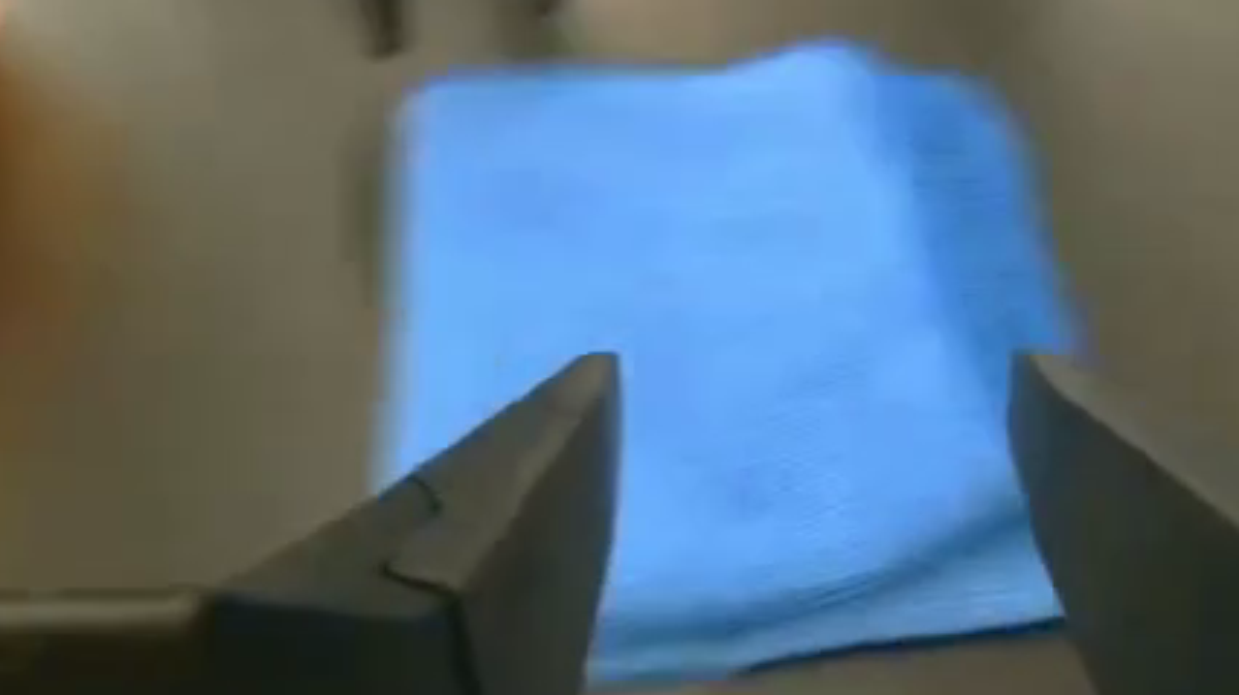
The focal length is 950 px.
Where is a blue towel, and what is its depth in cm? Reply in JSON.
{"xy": [725, 332], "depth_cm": 22.4}
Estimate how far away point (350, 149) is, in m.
0.278
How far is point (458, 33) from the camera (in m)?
0.306
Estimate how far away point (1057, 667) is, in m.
0.172
